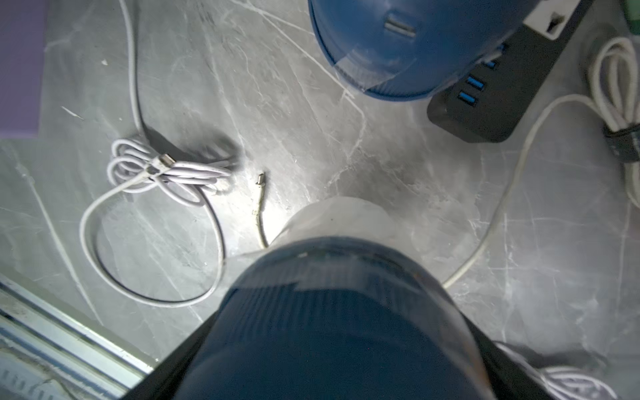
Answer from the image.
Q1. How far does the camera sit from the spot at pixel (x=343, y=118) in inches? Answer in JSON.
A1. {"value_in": 7.0}

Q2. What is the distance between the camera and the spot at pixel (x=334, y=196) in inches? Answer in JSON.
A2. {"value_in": 7.5}

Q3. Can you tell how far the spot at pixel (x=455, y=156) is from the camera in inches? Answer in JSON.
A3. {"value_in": 7.1}

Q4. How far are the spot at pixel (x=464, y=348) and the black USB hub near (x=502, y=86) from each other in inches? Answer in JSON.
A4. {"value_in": 5.7}

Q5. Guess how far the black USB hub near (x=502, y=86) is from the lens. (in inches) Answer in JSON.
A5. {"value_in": 5.5}

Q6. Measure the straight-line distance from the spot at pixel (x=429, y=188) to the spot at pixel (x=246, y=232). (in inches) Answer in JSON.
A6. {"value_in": 6.4}

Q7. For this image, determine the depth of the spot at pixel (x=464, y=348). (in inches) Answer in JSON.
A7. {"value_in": 2.7}

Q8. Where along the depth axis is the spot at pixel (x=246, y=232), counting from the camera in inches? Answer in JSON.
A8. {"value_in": 8.0}

